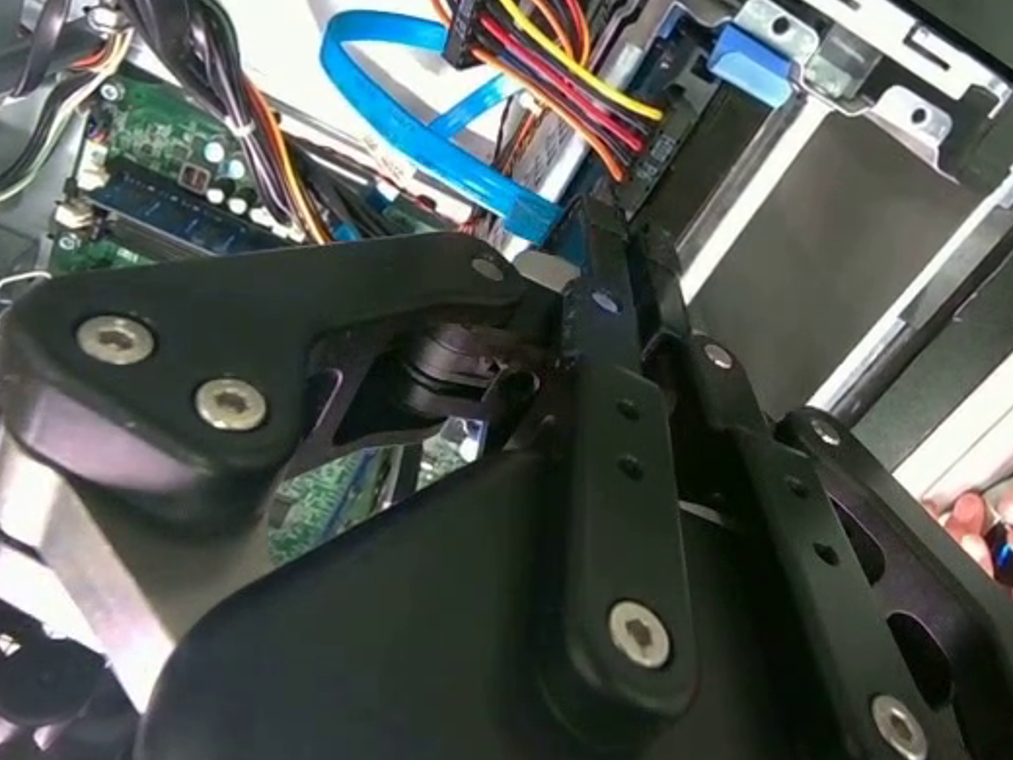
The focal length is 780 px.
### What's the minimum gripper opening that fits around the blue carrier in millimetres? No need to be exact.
Looks like 10 millimetres.

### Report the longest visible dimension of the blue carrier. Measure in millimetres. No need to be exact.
around 17 millimetres

